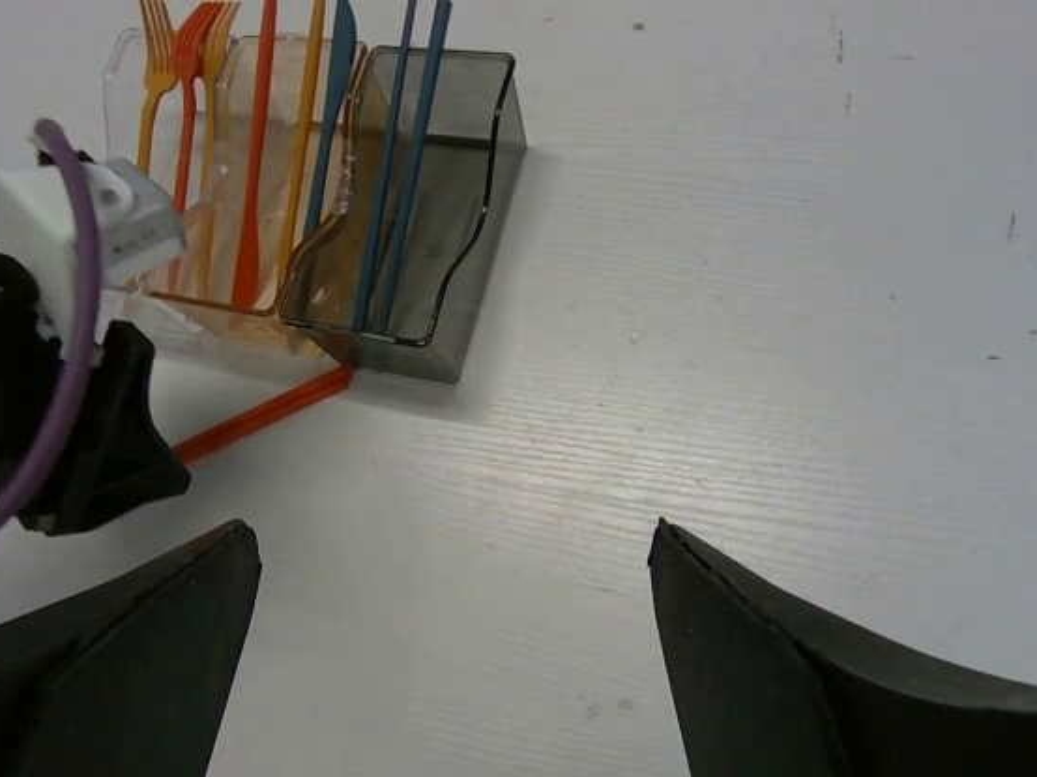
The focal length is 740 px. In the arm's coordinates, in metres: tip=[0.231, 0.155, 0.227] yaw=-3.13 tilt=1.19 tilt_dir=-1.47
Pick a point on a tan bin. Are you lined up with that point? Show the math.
Tan bin: pixel (268, 225)
Where the gripper would land, going straight down: (572, 623)
Error right in the picture ≈ -0.164 m
Error up in the picture ≈ 0.222 m
Picture right, in the arm's axes = (cos(yaw), sin(yaw)) = (cos(-3.13), sin(-3.13)) = (-1.000, -0.012)
Picture up, in the arm's axes = (-sin(yaw), cos(yaw)) = (0.012, -1.000)
Move = error right · picture right + error up · picture up = -0.164 · (-1.000, -0.012) + 0.222 · (0.012, -1.000) = (0.167, -0.220) m
Target = tip + move = (0.231, 0.155) + (0.167, -0.220) = (0.398, -0.065) m
Length of the move = √(0.167² + (-0.220)²) = 0.276 m
Lined up (within 0.02 m)? 0.276 ≥ 0.02, so no
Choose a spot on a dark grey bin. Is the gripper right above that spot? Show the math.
Dark grey bin: pixel (455, 225)
Where the gripper would land, going straight down: (572, 623)
Error right in the picture ≈ -0.058 m
Error up in the picture ≈ 0.220 m
Picture right, in the arm's axes = (cos(yaw), sin(yaw)) = (cos(-3.13), sin(-3.13)) = (-1.000, -0.012)
Picture up, in the arm's axes = (-sin(yaw), cos(yaw)) = (0.012, -1.000)
Move = error right · picture right + error up · picture up = -0.058 · (-1.000, -0.012) + 0.220 · (0.012, -1.000) = (0.061, -0.219) m
Target = tip + move = (0.231, 0.155) + (0.061, -0.219) = (0.292, -0.064) m
Length of the move = √(0.061² + (-0.219)²) = 0.227 m
Lined up (within 0.02 m)? 0.227 ≥ 0.02, so no
